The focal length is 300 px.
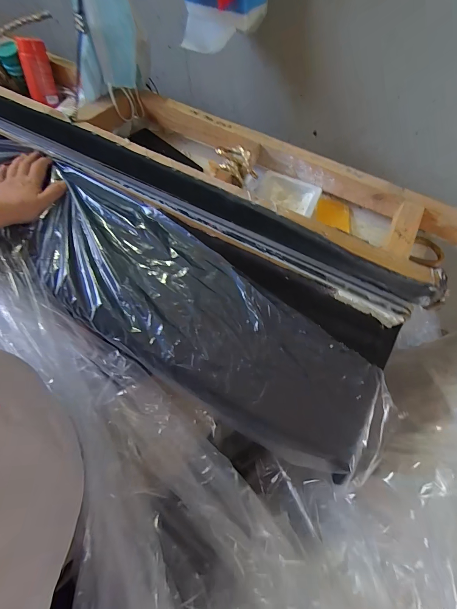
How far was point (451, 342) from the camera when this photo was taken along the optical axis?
0.58 metres

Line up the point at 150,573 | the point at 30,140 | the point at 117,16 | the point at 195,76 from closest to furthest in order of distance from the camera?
the point at 150,573 → the point at 117,16 → the point at 30,140 → the point at 195,76

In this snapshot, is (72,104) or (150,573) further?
(72,104)

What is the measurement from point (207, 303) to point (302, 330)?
145mm

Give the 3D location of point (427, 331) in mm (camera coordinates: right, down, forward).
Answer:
(655, 89, 974)

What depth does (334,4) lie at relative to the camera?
1.613 feet

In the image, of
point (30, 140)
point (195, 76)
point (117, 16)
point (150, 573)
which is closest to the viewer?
point (150, 573)

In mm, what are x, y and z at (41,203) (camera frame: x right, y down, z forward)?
(-320, -173, 507)

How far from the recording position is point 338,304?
0.45 metres

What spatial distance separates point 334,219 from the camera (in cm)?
50.6

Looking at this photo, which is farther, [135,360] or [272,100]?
[272,100]

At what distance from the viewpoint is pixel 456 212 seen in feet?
1.47

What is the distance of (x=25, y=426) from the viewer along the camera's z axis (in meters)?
0.29

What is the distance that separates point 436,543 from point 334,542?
13.5 cm

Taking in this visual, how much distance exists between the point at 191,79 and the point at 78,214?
50.2cm

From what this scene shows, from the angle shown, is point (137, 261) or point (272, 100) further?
point (272, 100)

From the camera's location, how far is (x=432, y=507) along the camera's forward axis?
424mm

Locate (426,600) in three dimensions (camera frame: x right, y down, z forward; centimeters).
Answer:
(25.0, 37.2, 37.3)

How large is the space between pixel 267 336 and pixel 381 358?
0.16 meters

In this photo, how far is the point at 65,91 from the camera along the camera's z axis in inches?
24.90

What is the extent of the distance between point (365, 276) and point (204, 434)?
0.36 m

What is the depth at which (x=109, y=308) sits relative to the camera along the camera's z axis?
446 millimetres

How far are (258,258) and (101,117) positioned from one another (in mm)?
414
